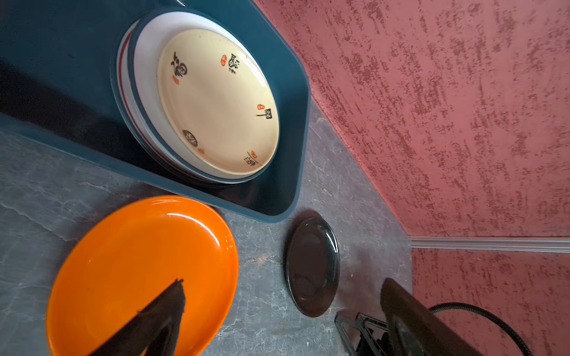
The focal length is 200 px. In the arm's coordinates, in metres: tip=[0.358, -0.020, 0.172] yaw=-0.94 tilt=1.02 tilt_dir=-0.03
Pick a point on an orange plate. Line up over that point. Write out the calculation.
Orange plate: pixel (139, 271)
Going straight down, the gripper lands at: (169, 264)
Offset right in the picture ≈ -0.025 m
Offset up in the picture ≈ -0.003 m
Picture right, in the arm's axes = (cos(yaw), sin(yaw)) = (cos(-0.94), sin(-0.94)) = (0.590, -0.808)
Picture up, in the arm's axes = (-sin(yaw), cos(yaw)) = (0.808, 0.590)
Move = offset right · picture right + offset up · picture up = -0.025 · (0.590, -0.808) + (-0.003) · (0.808, 0.590) = (-0.017, 0.018) m
New position = tip + move = (0.358, -0.020) + (-0.017, 0.018) = (0.341, -0.002) m
Length of the move = √((-0.017)² + 0.018²) = 0.025 m
Lined up already (within 0.02 m)? 0.025 ≥ 0.02, so no
